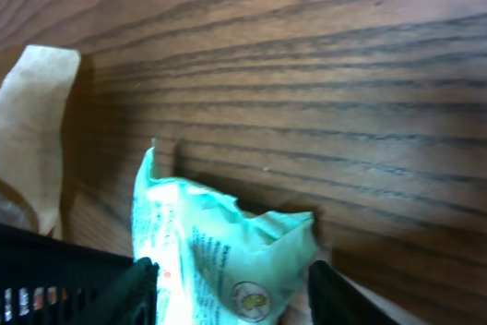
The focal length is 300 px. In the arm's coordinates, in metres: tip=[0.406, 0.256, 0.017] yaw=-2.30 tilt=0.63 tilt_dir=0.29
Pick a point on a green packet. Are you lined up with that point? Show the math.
Green packet: pixel (231, 255)
Spot straight below the gripper: (240, 274)
Error right in the image ~ -0.001 m
Error up in the image ~ 0.007 m
Image right, in the arm's axes = (cos(yaw), sin(yaw)) = (cos(-2.30), sin(-2.30)) = (-0.666, -0.746)
Image up, in the arm's axes = (-sin(yaw), cos(yaw)) = (0.746, -0.666)
Move = error right * image right + error up * image up = -0.001 * (-0.666, -0.746) + 0.007 * (0.746, -0.666) = (0.006, -0.004) m
New position = tip + move = (0.406, 0.256) + (0.006, -0.004) = (0.412, 0.252) m
Distance to move = sqrt(0.006**2 + (-0.004)**2) = 0.007 m
Lined up (within 0.02 m)? 0.007 < 0.02, so yes
